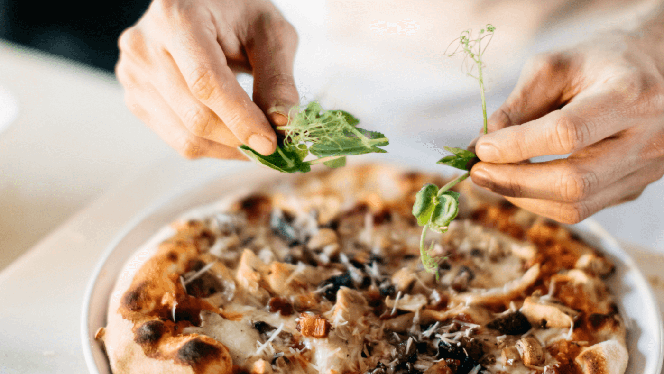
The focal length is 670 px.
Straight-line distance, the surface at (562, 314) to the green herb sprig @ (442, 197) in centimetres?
10.2cm
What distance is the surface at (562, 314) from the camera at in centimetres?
36.8cm
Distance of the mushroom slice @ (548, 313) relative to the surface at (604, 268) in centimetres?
6.0cm
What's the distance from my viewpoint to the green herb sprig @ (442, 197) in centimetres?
33.3cm
